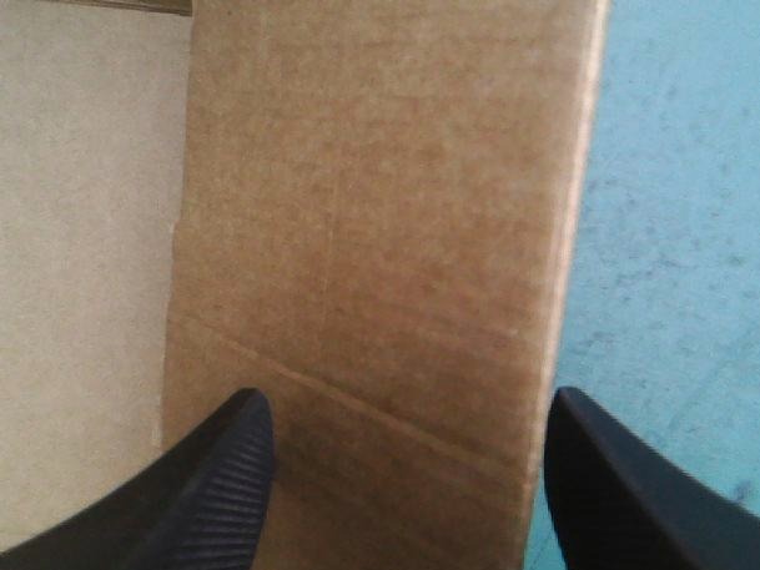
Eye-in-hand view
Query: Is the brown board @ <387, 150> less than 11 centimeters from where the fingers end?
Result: Yes
